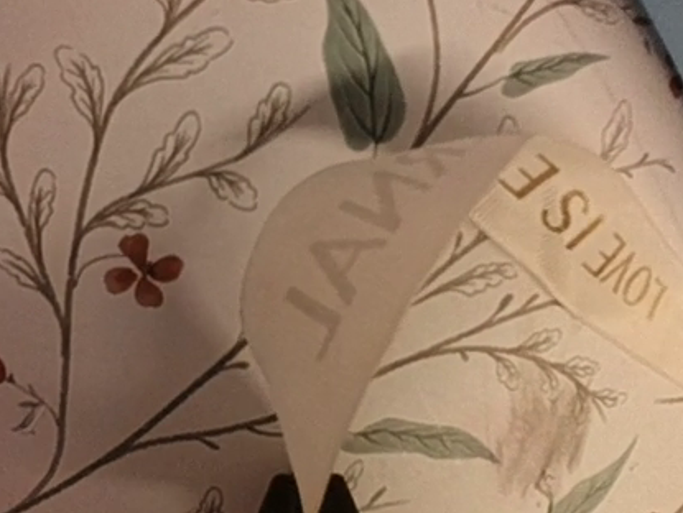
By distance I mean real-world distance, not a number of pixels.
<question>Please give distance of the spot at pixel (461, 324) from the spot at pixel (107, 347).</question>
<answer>6.4 centimeters</answer>
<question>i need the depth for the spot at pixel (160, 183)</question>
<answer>8.7 centimeters</answer>
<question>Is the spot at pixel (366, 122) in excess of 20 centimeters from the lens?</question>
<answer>no</answer>
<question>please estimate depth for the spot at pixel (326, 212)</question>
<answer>9.2 centimeters</answer>
